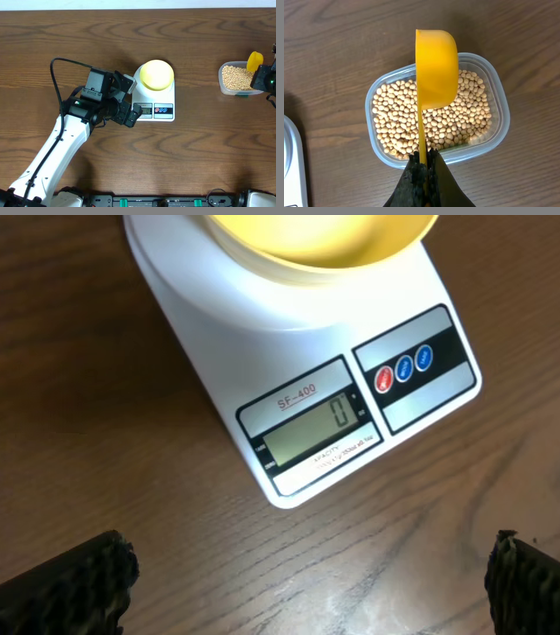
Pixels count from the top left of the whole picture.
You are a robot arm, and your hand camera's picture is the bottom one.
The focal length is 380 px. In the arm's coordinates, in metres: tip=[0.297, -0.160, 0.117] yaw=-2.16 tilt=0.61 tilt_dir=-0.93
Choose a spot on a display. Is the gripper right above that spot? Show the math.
Display: pixel (312, 428)
Going straight down, the gripper lands at: (264, 507)
Gap right in the image ~ 0.023 m
Gap up in the image ~ 0.044 m
Image right, in the arm's axes = (cos(yaw), sin(yaw)) = (cos(-2.16), sin(-2.16)) = (-0.556, -0.831)
Image up, in the arm's axes = (-sin(yaw), cos(yaw)) = (0.831, -0.556)
Move = gap right * image right + gap up * image up = 0.023 * (-0.556, -0.831) + 0.044 * (0.831, -0.556) = (0.024, -0.044) m
Goal = tip + move = (0.297, -0.160) + (0.024, -0.044) = (0.321, -0.204) m
Distance to move = sqrt(0.024**2 + (-0.044)**2) = 0.050 m
Lined up (within 0.02 m)? 0.050 >= 0.02, so no
